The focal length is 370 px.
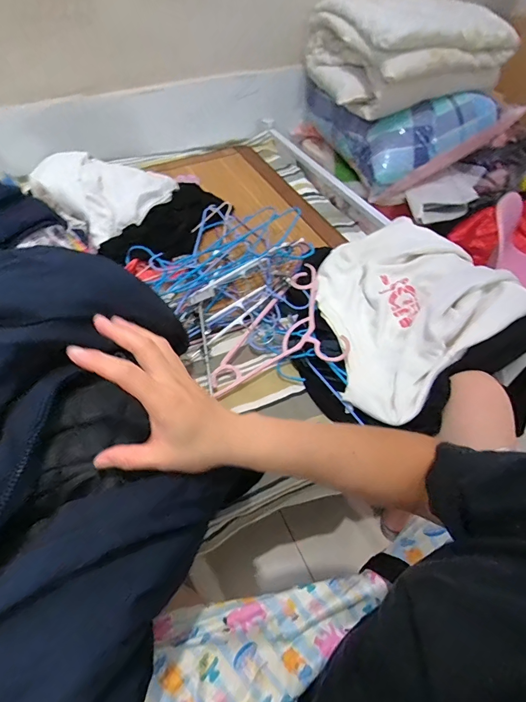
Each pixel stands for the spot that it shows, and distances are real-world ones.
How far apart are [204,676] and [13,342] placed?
1.349 ft

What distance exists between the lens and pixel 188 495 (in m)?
0.331

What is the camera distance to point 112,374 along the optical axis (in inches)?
11.63

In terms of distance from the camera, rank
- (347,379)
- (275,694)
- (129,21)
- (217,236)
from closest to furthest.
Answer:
(275,694)
(347,379)
(217,236)
(129,21)

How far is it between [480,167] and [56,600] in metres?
1.797

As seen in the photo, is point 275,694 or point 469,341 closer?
point 275,694

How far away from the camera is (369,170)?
131.8cm

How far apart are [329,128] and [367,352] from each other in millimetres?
1194

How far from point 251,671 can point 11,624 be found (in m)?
0.299

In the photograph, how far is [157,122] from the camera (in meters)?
1.570

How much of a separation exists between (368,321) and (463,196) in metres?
0.837

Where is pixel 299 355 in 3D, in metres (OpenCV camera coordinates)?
(0.072, 0.009, 0.744)

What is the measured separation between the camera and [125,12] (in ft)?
4.119

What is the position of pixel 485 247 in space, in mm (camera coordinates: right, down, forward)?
(743, -346, 1247)

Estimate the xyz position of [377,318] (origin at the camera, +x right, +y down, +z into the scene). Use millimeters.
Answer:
(237, -68, 775)

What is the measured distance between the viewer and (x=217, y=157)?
4.545ft

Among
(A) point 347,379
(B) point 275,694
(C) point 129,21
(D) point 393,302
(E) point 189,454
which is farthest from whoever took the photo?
(C) point 129,21

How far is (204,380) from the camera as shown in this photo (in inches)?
27.51

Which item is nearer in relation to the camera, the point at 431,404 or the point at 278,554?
the point at 431,404

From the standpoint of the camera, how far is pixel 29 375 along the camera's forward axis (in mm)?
347

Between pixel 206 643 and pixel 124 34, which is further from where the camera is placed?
pixel 124 34

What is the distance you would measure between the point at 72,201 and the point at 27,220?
302 millimetres

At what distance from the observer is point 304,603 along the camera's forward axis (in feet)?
1.567
